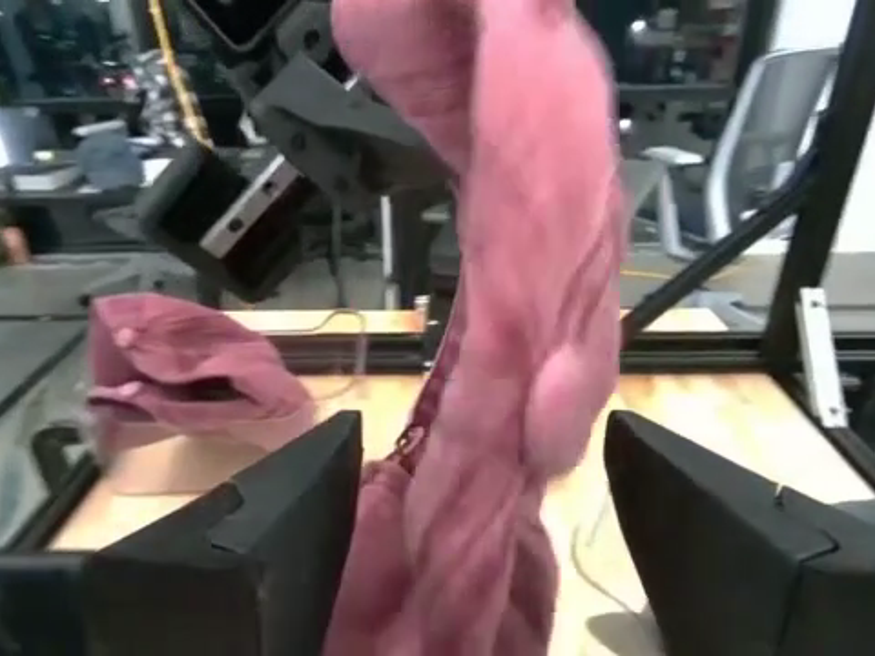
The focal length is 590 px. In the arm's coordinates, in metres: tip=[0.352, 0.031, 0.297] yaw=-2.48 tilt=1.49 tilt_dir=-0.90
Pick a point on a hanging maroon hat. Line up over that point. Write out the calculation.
Hanging maroon hat: at (505, 312)
Where the gripper would land: below the image
Offset right in the image ≈ 0.001 m
Offset up in the image ≈ -0.006 m (measured in the arm's xy plane; from this camera angle, the point appears above the landing spot)
Image right, in the arm's axes = (cos(yaw), sin(yaw)) = (cos(-2.48), sin(-2.48)) = (-0.789, -0.614)
Image up, in the arm's axes = (-sin(yaw), cos(yaw)) = (0.614, -0.789)
Move = offset right × image right + offset up × image up = 0.001 × (-0.789, -0.614) + (-0.006) × (0.614, -0.789) = (-0.004, 0.004) m
Target = tip + move = (0.352, 0.031) + (-0.004, 0.004) = (0.348, 0.035) m
Distance to move = √((-0.004)² + 0.004²) = 0.006 m
Lined up already (within 0.02 m)? 0.006 < 0.02, so yes
